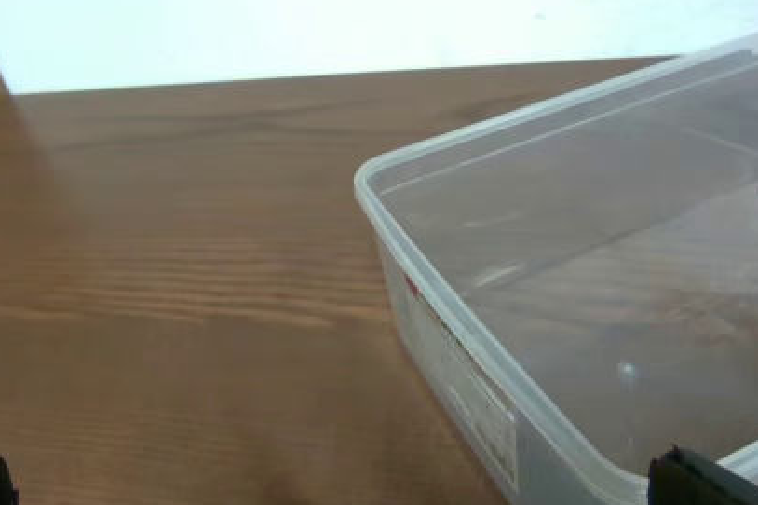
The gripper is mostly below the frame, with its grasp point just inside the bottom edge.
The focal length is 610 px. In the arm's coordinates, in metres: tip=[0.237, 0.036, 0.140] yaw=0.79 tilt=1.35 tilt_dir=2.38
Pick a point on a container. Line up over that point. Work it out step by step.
Container: at (663, 241)
Spot straight below the gripper: below the image
Gap right in the image: about 0.169 m
Gap up in the image: about 0.235 m
Image right, in the arm's axes = (cos(yaw), sin(yaw)) = (cos(0.79), sin(0.79)) = (0.704, 0.710)
Image up, in the arm's axes = (-sin(yaw), cos(yaw)) = (-0.710, 0.704)
Move = gap right * image right + gap up * image up = 0.169 * (0.704, 0.710) + 0.235 * (-0.710, 0.704) = (-0.048, 0.285) m
Goal = tip + move = (0.237, 0.036) + (-0.048, 0.285) = (0.189, 0.321) m
Distance to move = sqrt((-0.048)^2 + 0.285^2) = 0.289 m
Lined up already (within 0.02 m)? 0.289 >= 0.02, so no
